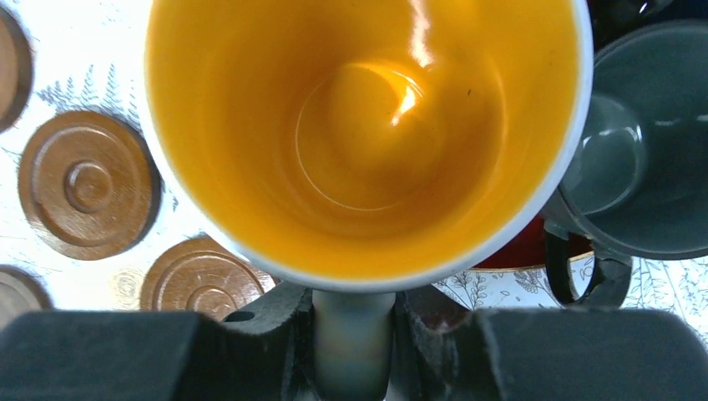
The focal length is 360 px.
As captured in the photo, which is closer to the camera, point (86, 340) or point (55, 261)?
point (86, 340)

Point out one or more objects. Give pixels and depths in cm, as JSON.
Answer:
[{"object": "dark grey-green cup", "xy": [643, 150], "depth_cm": 20.9}]

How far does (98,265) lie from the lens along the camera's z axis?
10.86 inches

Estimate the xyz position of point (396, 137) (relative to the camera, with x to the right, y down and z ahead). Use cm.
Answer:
(1.5, -2.6, 13.9)

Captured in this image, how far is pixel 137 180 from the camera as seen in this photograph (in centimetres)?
25.4

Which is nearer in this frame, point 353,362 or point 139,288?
point 353,362

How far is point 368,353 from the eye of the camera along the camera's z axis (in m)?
0.091

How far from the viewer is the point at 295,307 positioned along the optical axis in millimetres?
80

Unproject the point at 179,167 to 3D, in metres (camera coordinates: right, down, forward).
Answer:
(-0.035, -0.007, 0.071)

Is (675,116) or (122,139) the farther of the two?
(122,139)

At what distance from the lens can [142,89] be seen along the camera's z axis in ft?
0.226

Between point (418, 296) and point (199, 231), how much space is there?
21.8 cm

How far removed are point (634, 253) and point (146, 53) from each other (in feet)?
0.574

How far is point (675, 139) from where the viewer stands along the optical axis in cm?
18.6

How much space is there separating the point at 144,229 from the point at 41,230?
0.087 meters

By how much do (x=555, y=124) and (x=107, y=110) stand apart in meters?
0.301

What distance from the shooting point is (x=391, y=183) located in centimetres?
14.1

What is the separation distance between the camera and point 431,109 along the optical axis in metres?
0.133
